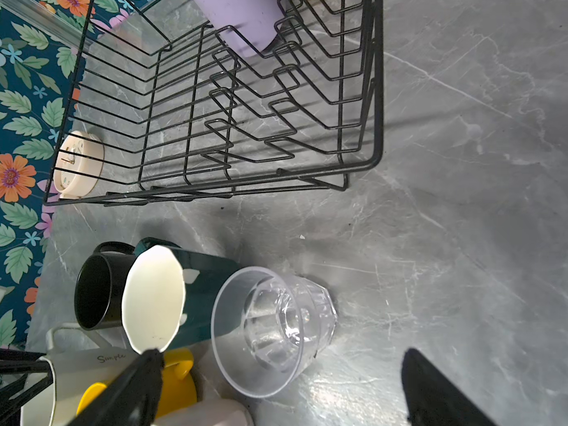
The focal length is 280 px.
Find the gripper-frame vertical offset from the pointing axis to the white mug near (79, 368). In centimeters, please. down 21.2 centimeters
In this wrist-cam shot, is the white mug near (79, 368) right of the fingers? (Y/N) N
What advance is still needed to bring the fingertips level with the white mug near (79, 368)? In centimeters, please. ~14.4 centimeters
